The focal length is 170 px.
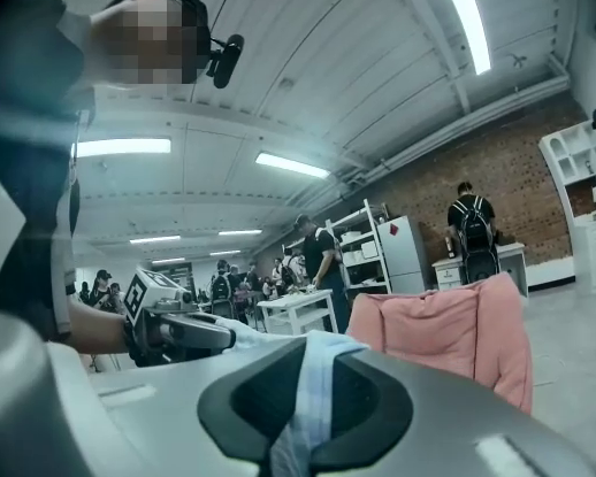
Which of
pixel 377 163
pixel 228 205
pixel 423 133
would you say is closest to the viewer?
pixel 423 133

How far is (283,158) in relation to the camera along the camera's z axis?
221.4 centimetres

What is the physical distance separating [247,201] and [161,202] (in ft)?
5.613

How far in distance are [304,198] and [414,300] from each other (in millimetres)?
3635

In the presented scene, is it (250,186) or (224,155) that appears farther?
(250,186)

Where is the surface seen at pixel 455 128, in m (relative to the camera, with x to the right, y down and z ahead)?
(2.193, -1.650, 1.696)

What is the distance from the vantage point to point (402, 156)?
8.021 feet

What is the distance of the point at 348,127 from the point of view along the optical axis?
2260 millimetres

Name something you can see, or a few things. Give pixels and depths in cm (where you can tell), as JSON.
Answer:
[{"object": "cloth", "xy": [307, 407]}, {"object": "pink chair", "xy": [460, 325], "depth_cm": 38.6}]

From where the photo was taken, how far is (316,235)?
2.153 meters

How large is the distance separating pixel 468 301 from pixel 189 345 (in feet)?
2.442

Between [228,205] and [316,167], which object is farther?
[228,205]

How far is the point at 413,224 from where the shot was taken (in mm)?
2341

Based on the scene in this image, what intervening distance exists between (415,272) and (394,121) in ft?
7.608

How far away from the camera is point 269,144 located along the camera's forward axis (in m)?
2.370

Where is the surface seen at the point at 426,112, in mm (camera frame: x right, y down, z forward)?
(1871, -1963, 1905)

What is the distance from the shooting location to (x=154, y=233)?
4034mm

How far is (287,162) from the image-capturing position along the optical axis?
230.0 centimetres
